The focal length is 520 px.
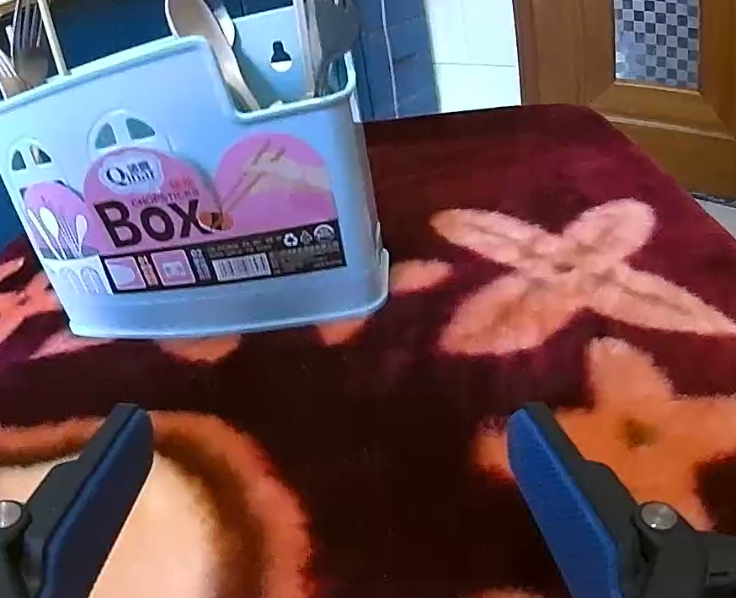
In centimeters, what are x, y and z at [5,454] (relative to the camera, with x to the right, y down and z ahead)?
(-16.1, 7.3, 18.3)

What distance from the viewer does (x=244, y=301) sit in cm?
24.3

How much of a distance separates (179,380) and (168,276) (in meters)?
0.051

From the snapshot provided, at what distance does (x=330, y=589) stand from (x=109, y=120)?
194 millimetres

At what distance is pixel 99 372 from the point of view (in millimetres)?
230

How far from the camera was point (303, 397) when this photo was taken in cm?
20.0

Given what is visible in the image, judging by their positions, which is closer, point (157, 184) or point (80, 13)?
point (157, 184)

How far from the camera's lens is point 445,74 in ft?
5.136

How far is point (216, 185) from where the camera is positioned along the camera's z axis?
0.679ft

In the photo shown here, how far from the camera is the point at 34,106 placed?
0.185 metres

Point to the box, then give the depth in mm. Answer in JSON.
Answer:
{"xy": [192, 191], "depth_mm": 207}

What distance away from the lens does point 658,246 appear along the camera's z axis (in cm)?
25.1

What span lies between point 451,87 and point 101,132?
5.151 feet

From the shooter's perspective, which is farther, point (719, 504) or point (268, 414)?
point (268, 414)

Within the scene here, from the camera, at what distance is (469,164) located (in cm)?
36.8

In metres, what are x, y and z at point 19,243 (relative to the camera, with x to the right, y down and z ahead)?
(-0.325, -0.048, 0.403)

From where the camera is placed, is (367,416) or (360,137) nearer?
(367,416)

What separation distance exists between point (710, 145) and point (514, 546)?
1.512 meters
